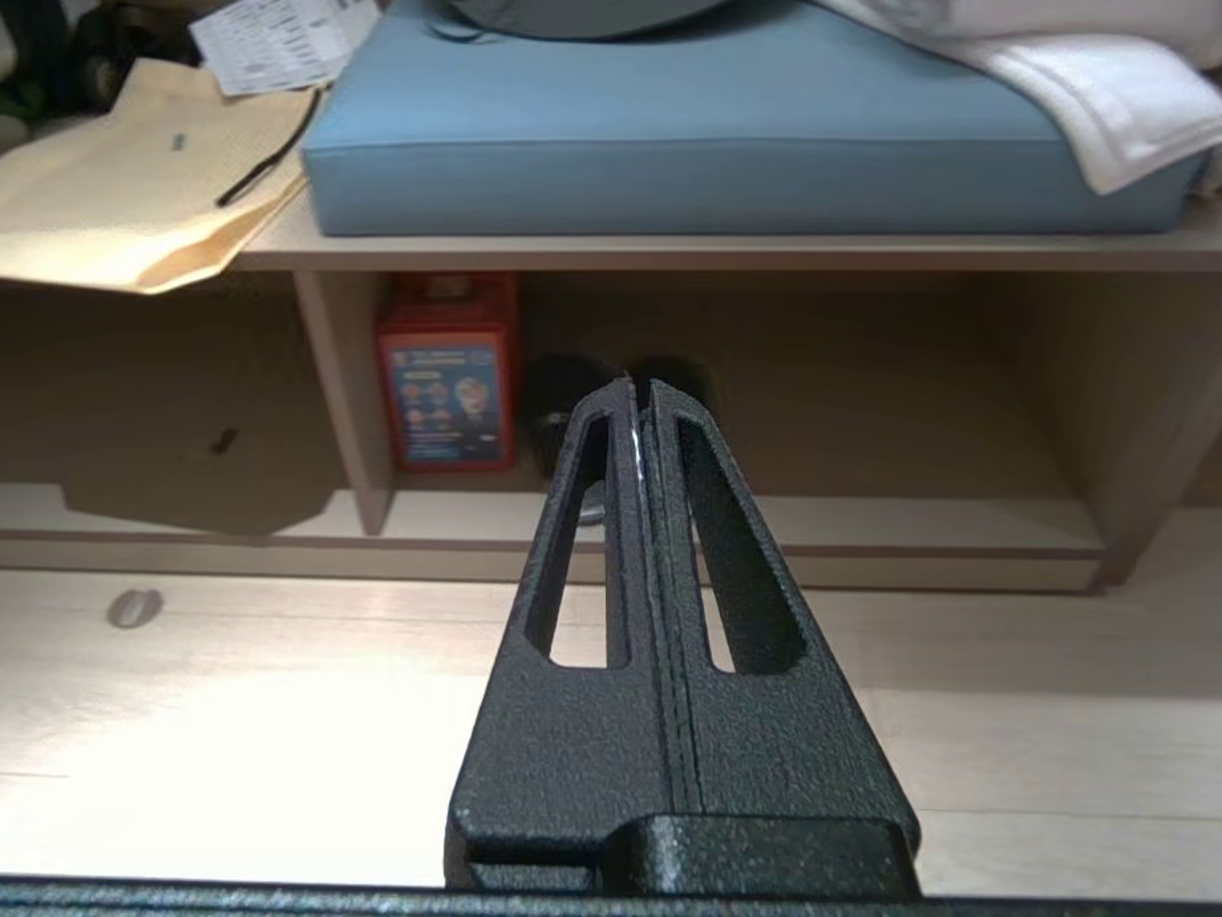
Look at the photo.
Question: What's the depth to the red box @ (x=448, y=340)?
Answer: Approximately 910 mm.

